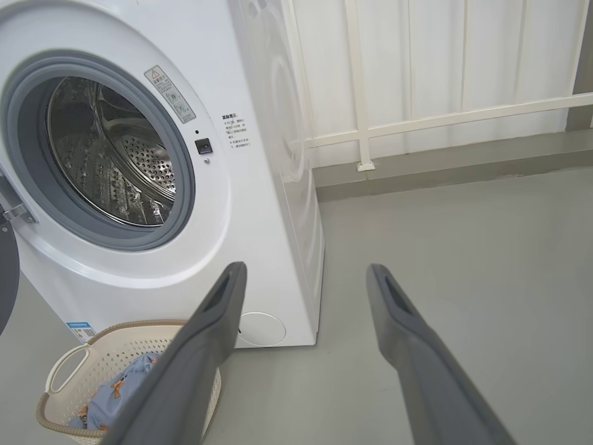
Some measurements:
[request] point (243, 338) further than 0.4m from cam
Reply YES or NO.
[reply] YES.
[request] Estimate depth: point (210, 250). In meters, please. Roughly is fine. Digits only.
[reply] 0.55
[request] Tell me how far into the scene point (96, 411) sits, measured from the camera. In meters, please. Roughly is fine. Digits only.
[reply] 0.55
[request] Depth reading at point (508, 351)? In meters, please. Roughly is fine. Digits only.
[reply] 0.55
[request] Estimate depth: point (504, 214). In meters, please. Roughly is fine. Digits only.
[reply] 0.94
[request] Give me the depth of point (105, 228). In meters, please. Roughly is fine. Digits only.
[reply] 0.59
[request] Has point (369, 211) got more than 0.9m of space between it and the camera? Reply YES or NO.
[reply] YES.
